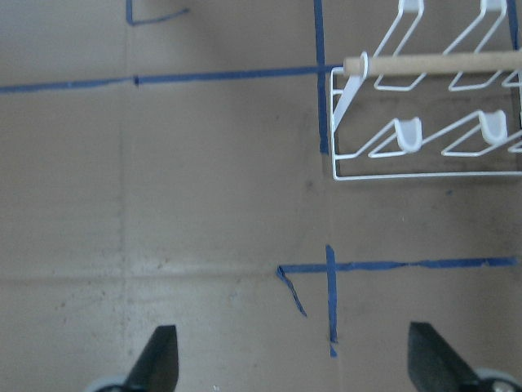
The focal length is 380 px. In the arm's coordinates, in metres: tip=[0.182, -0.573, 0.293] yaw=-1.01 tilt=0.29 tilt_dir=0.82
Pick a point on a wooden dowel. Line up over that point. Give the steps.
Wooden dowel: pixel (440, 62)
Spot straight below the gripper: (294, 286)
Gap right in the picture ≈ 0.118 m
Gap up in the picture ≈ 0.176 m
Picture right, in the arm's axes = (cos(yaw), sin(yaw)) = (cos(-1.01), sin(-1.01)) = (0.532, -0.847)
Picture up, in the arm's axes = (-sin(yaw), cos(yaw)) = (0.847, 0.532)
Move = gap right × picture right + gap up × picture up = 0.118 × (0.532, -0.847) + 0.176 × (0.847, 0.532) = (0.212, -0.006) m
New position = tip + move = (0.182, -0.573) + (0.212, -0.006) = (0.394, -0.579) m
Distance to move = √(0.212² + (-0.006)²) = 0.212 m
Lined up already (within 0.02 m)? 0.212 ≥ 0.02, so no
